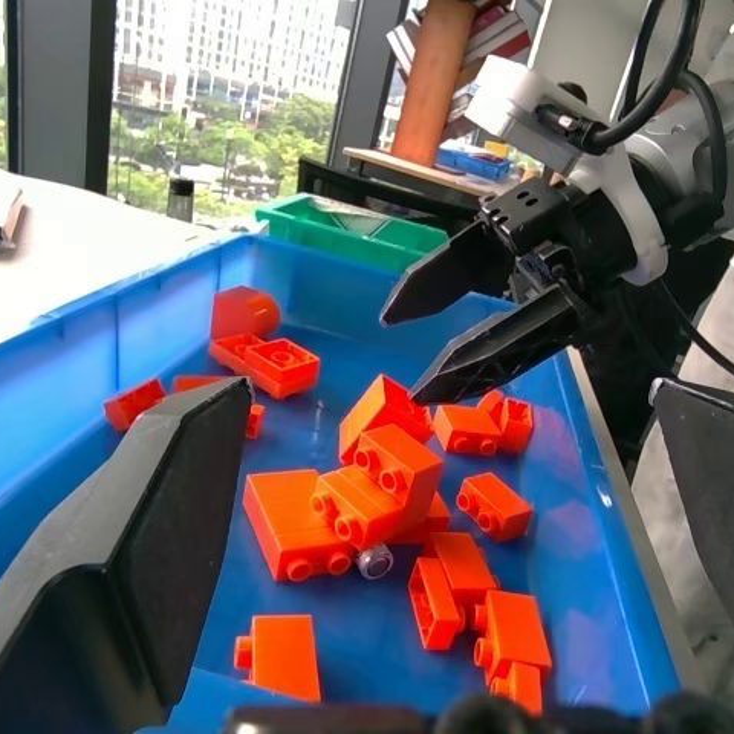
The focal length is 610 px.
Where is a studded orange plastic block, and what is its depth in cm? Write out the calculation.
Position in the image: (499, 511)
Edge pixels: (464, 480), (523, 533)
Apparent size = √((523 − 464)² + (533 − 480)²) = 79 px
Physical size ≈ 3.6 cm
Depth = focal length × physical size ÷ apparent size = 610 × 3.6 ÷ 79 = 27.8 cm
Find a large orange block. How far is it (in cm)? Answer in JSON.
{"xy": [302, 549], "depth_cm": 22.1}
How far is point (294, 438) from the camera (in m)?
0.321
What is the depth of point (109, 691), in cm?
6.3
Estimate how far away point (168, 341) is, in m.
0.342
